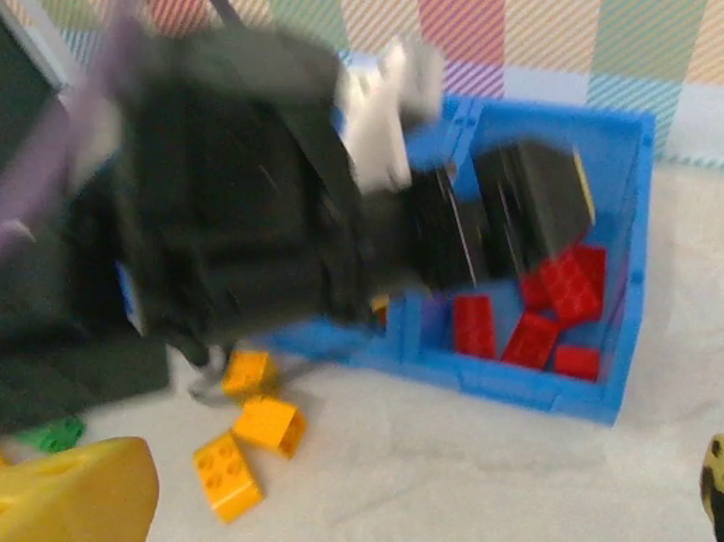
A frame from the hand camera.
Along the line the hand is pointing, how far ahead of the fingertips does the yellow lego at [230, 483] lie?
21.3 centimetres
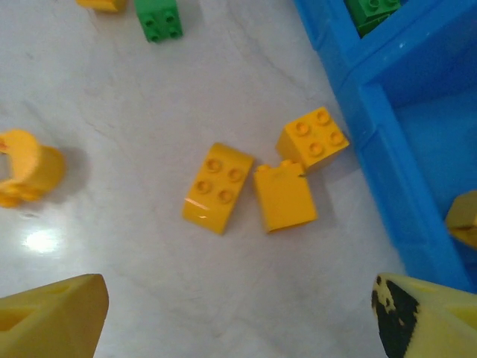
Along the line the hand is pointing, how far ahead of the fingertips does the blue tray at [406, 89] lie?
13.8 centimetres
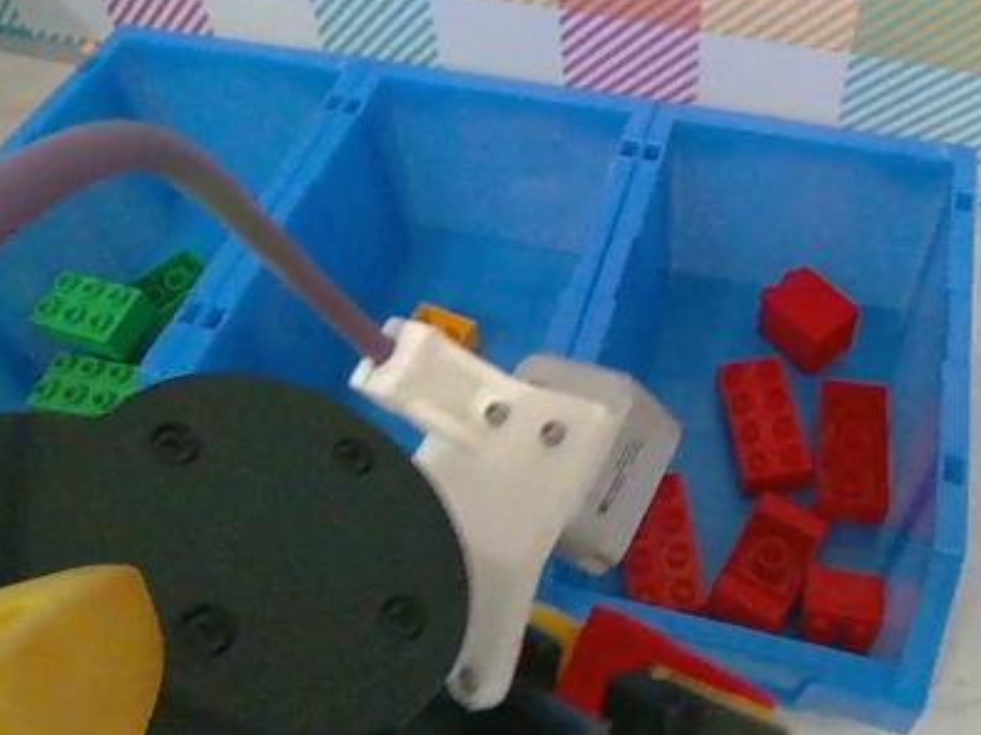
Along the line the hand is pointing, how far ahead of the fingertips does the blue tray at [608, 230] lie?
31.7 centimetres
